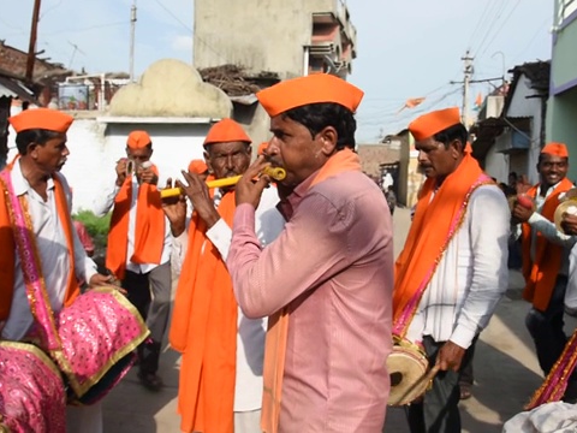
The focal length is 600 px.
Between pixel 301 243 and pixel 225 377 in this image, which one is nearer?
pixel 301 243

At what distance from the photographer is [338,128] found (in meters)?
1.91

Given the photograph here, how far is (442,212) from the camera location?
309 cm

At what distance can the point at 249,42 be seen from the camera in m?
27.0

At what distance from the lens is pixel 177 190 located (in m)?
2.84

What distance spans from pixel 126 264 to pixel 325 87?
3.67m

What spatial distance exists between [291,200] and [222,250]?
72cm

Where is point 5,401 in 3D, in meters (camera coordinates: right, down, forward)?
(-1.03, 0.67, 2.19)

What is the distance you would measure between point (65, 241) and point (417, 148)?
196 centimetres

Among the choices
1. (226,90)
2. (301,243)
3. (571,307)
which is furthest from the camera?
(226,90)

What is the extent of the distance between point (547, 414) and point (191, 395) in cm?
174

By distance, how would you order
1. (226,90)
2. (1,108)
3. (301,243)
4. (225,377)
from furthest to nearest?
(226,90), (1,108), (225,377), (301,243)

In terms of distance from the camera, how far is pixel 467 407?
483 cm

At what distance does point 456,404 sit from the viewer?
311 centimetres

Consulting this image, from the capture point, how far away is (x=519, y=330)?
719 cm

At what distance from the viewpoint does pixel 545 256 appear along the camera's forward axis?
4804mm

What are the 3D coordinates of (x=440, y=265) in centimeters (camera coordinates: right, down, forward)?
(78, 25, 308)

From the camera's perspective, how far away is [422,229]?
10.7 feet

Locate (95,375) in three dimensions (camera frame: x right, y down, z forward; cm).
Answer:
(-91, 75, 285)

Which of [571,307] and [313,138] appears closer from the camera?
[313,138]

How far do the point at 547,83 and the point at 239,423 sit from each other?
1246 cm

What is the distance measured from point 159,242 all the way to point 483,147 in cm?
1895

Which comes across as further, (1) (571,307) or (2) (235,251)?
(1) (571,307)
